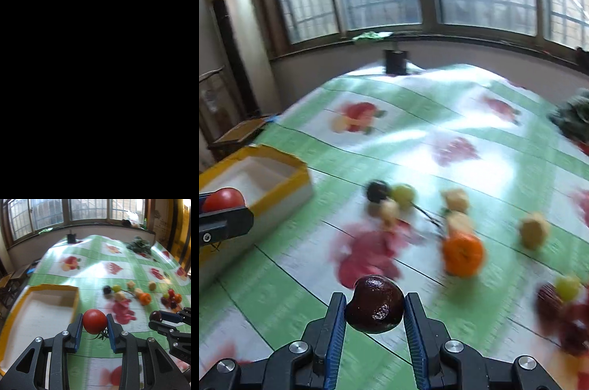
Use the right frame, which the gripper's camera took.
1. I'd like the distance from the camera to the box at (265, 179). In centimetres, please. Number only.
33
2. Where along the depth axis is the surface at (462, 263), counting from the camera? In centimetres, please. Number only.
18
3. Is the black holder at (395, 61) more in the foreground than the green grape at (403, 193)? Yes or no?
no
